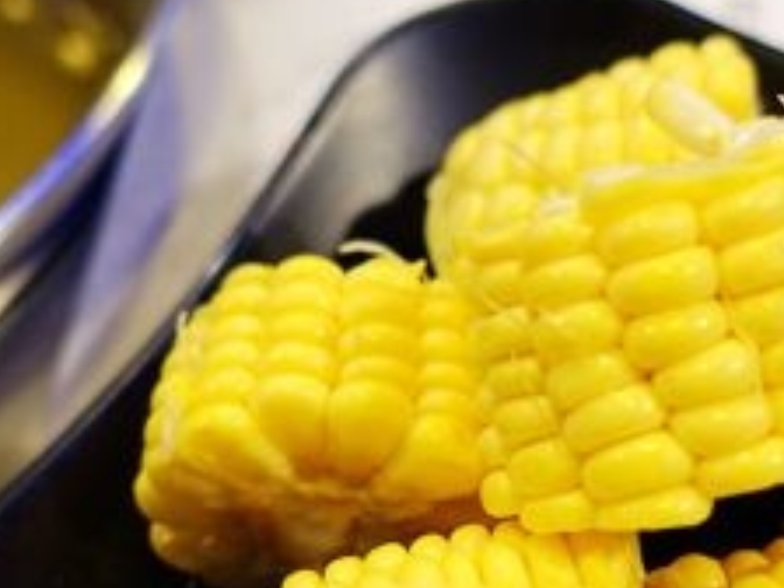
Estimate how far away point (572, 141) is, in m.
0.196
